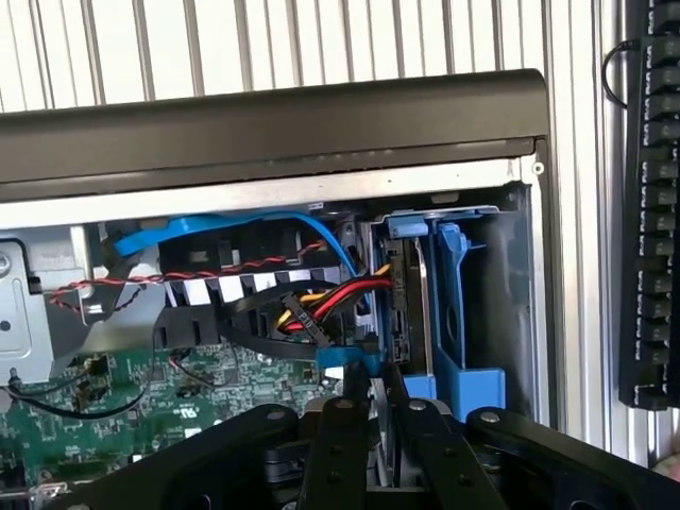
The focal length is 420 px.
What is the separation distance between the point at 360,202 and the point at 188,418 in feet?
0.813

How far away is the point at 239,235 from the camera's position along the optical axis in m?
0.237

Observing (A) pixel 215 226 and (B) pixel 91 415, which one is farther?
(B) pixel 91 415

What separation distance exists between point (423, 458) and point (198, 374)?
0.289 metres

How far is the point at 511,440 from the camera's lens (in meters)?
0.095

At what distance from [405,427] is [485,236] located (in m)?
0.157

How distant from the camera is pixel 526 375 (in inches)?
7.71

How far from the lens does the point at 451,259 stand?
220 mm

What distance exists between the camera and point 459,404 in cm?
19.8

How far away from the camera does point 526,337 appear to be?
0.642ft

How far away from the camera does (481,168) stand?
0.172 m

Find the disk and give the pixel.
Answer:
(395, 307)

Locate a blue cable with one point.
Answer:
(189, 225)

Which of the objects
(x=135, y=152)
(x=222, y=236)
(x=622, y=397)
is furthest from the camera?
(x=622, y=397)

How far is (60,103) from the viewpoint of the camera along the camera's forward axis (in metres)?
0.334

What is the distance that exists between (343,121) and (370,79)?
0.199 m

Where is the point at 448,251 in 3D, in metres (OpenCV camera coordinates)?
(0.058, -0.004, 0.221)

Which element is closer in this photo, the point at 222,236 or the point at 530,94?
the point at 530,94

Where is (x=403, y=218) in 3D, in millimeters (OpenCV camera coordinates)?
(28, -18, 188)
